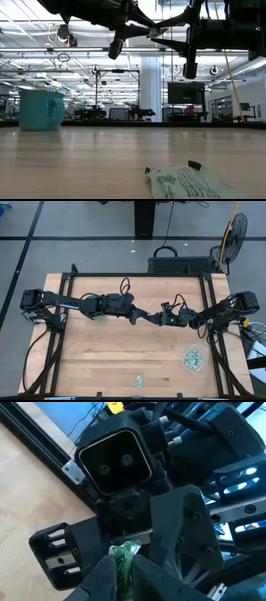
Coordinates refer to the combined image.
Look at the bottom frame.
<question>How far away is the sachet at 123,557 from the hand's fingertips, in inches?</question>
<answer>Around 0.1 in</answer>
